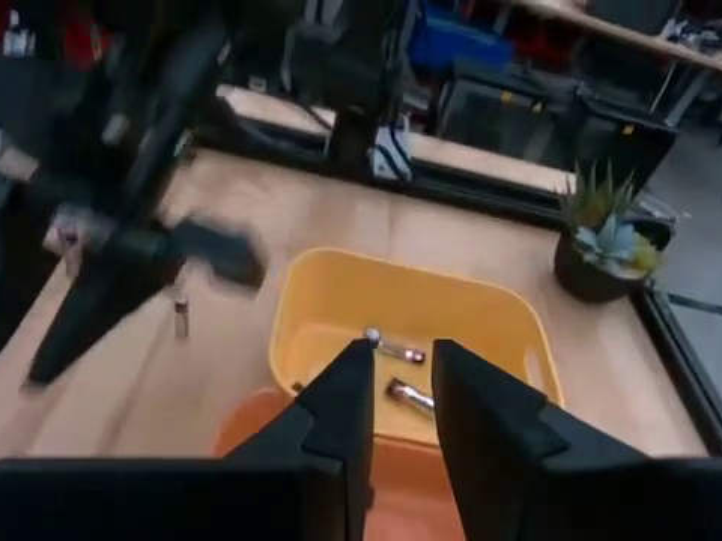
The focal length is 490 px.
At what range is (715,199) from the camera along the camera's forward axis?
2942mm

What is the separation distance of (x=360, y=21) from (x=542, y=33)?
292.9 cm

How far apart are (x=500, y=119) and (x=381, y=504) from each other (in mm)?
2181

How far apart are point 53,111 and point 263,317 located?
261mm

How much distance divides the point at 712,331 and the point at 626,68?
64.31 inches

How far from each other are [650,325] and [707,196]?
305.5 cm

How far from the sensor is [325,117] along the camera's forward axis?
0.695 meters

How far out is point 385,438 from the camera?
0.307m

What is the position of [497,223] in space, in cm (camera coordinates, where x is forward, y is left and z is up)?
(62.3, -17.4, 6.0)

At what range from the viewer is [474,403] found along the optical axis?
77mm

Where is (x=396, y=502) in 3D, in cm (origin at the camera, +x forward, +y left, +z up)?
(32.2, -2.3, -15.5)

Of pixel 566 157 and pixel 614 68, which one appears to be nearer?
pixel 566 157

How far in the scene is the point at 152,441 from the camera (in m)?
0.319

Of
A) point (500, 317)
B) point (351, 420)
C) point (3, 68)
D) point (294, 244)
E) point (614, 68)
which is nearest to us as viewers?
point (351, 420)

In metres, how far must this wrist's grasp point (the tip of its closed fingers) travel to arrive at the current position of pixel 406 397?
0.286

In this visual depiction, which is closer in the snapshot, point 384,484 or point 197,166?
point 384,484

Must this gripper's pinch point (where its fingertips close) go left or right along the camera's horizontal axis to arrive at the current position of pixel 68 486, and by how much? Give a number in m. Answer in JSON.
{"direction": "left", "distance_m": 0.031}

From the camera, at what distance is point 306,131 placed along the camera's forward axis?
2.085 ft

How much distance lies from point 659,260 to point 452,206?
238mm

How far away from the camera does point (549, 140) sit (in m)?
2.367

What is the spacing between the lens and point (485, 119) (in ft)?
7.275

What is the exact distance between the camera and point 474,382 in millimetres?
82

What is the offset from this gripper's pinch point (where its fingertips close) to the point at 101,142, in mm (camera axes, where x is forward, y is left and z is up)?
(93, 119, 73)

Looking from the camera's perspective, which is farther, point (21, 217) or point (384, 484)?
point (384, 484)

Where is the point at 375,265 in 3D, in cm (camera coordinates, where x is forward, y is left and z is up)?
(39.1, -1.1, 0.4)

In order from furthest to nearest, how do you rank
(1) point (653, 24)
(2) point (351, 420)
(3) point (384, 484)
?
(1) point (653, 24) > (3) point (384, 484) > (2) point (351, 420)

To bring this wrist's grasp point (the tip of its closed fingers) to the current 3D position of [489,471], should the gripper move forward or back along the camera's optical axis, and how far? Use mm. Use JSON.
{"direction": "back", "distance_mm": 37}
